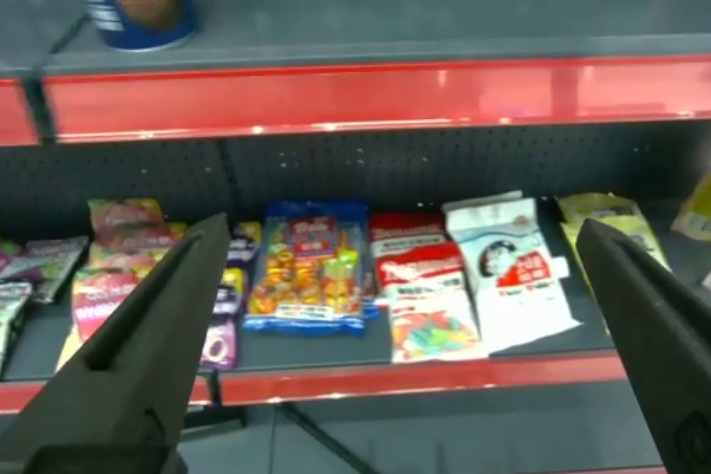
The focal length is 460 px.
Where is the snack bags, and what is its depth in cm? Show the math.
Location: (401, 295)
Endpoints: (420, 246), (439, 360)
Span in pixels = sqrt((439 - 420)^2 + (360 - 246)^2) = 116 px
Real span ≈ 16.5 cm
Depth = focal length * real span / span in pixels = 460 * 16.5 / 116 = 65.4 cm
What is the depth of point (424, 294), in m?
0.620
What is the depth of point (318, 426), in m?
0.914
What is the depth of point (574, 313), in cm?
64.1
